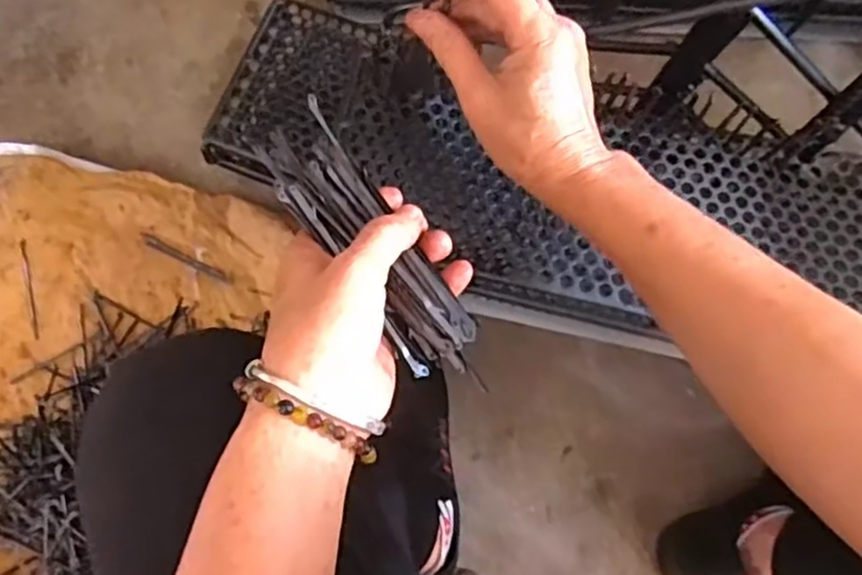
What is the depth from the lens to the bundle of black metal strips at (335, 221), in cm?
34.0
